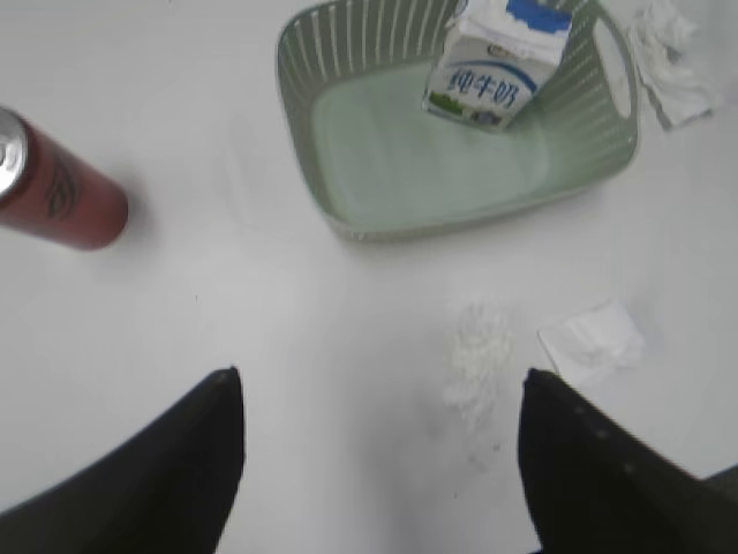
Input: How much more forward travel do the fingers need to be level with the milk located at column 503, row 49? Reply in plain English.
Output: Looks like 26.6 cm.
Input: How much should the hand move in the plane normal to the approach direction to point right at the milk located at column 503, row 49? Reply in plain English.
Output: Move the gripper 7.6 cm right and 7.0 cm up.
